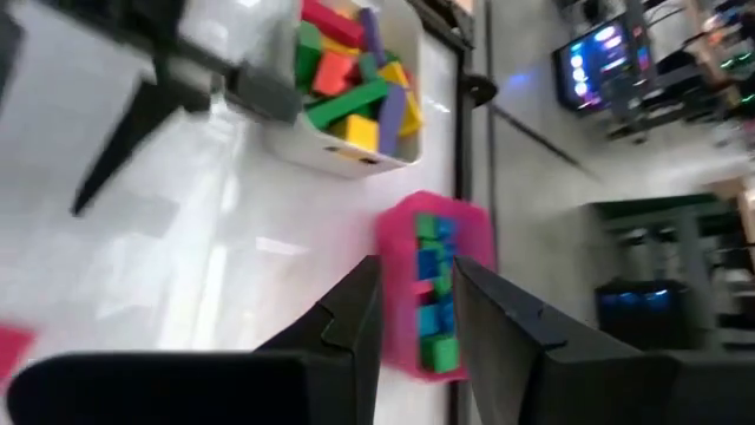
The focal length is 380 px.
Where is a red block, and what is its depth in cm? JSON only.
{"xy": [332, 83], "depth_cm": 32.2}
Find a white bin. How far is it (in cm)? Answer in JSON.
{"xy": [300, 143], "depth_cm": 33.5}
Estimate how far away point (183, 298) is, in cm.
29.8
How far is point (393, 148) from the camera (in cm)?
36.8
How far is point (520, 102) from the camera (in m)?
2.479
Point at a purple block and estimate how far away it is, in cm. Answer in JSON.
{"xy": [394, 104], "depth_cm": 36.4}
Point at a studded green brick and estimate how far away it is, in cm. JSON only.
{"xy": [439, 347], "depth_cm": 37.9}
